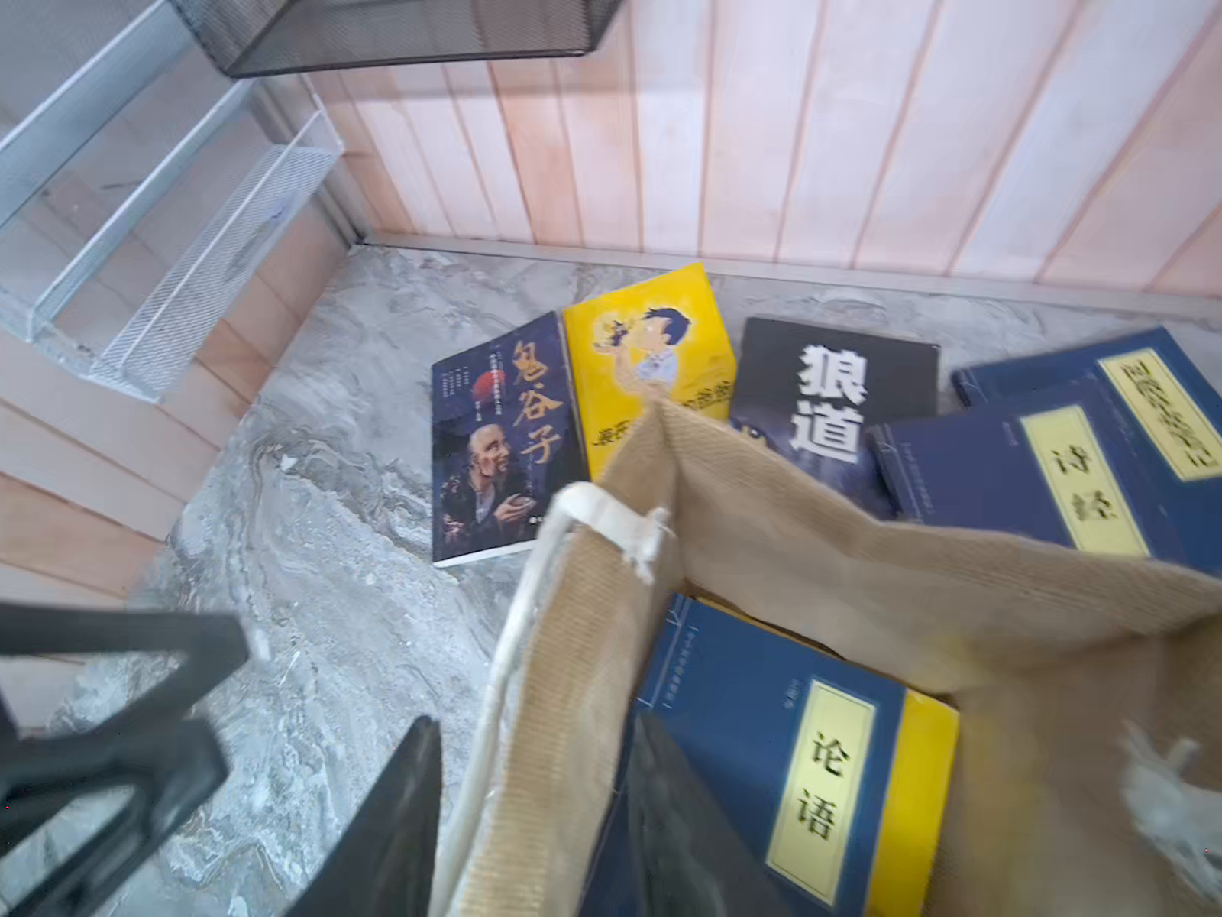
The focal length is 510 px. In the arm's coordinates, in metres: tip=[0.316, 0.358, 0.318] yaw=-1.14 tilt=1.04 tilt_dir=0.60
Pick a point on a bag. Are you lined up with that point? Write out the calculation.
Bag: pixel (1080, 654)
Where the gripper would land if lowered vertically: (659, 776)
Gap right in the picture ≈ 0.173 m
Gap up in the picture ≈ 0.037 m
Picture right, in the arm's axes = (cos(yaw), sin(yaw)) = (cos(-1.14), sin(-1.14)) = (0.418, -0.909)
Picture up, in the arm's axes = (-sin(yaw), cos(yaw)) = (0.909, 0.418)
Move = gap right × picture right + gap up × picture up = 0.173 × (0.418, -0.909) + 0.037 × (0.909, 0.418) = (0.106, -0.142) m
New position = tip + move = (0.316, 0.358) + (0.106, -0.142) = (0.422, 0.216) m
Length of the move = √(0.106² + (-0.142)²) = 0.177 m
Lined up (within 0.02 m)? 0.177 ≥ 0.02, so no
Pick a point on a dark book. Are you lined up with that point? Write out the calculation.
Dark book: pixel (504, 415)
Where the gripper would land if lowered vertically: (659, 776)
Gap right in the picture ≈ -0.118 m
Gap up in the picture ≈ 0.281 m
Picture right, in the arm's axes = (cos(yaw), sin(yaw)) = (cos(-1.14), sin(-1.14)) = (0.418, -0.909)
Picture up, in the arm's axes = (-sin(yaw), cos(yaw)) = (0.909, 0.418)
Move = gap right × picture right + gap up × picture up = -0.118 × (0.418, -0.909) + 0.281 × (0.909, 0.418) = (0.206, 0.225) m
New position = tip + move = (0.316, 0.358) + (0.206, 0.225) = (0.522, 0.583) m
Length of the move = √(0.206² + 0.225²) = 0.305 m
Lined up (within 0.02 m)? 0.305 ≥ 0.02, so no
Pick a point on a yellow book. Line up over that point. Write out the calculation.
Yellow book: pixel (647, 335)
Where the gripper would land if lowered vertically: (659, 776)
Gap right in the picture ≈ 0.025 m (measured parallel to the ground, though from here the point appears left of the landing spot)
Gap up in the picture ≈ 0.341 m
Picture right, in the arm's axes = (cos(yaw), sin(yaw)) = (cos(-1.14), sin(-1.14)) = (0.418, -0.909)
Picture up, in the arm's axes = (-sin(yaw), cos(yaw)) = (0.909, 0.418)
Move = gap right × picture right + gap up × picture up = 0.025 × (0.418, -0.909) + 0.341 × (0.909, 0.418) = (0.320, 0.120) m
New position = tip + move = (0.316, 0.358) + (0.320, 0.120) = (0.636, 0.478) m
Length of the move = √(0.320² + 0.120²) = 0.342 m
Already lined up (within 0.02 m)? 0.342 ≥ 0.02, so no
